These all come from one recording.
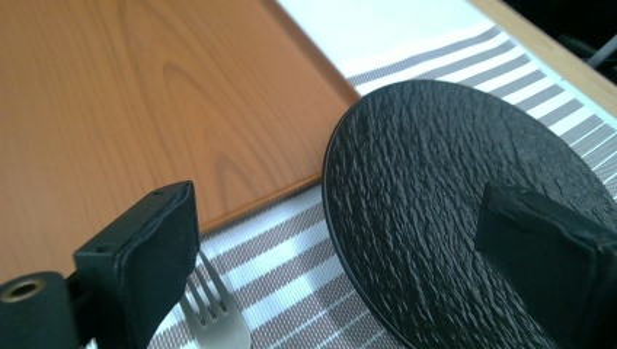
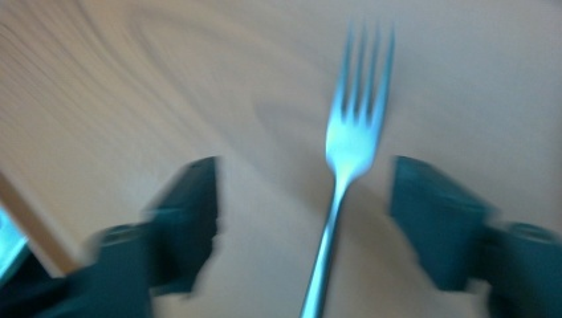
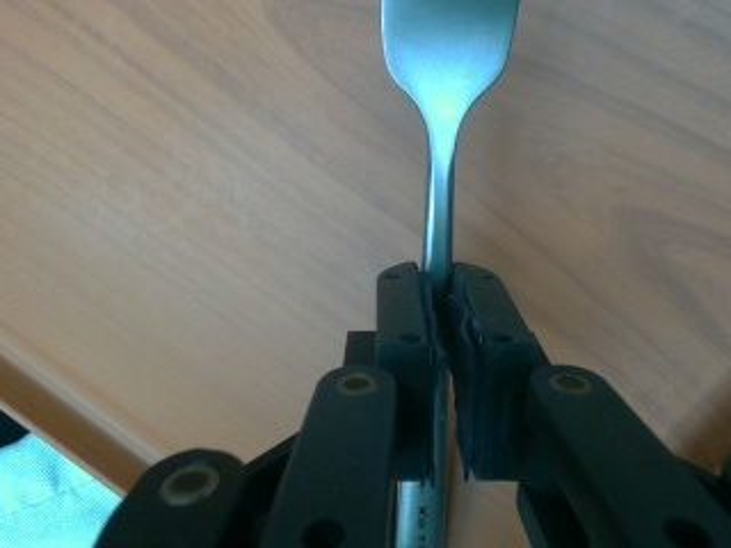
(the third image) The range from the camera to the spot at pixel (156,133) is 14 centimetres.
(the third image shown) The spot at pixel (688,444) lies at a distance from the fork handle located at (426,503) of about 8 centimetres.
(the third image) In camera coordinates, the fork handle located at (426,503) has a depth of 9 centimetres.
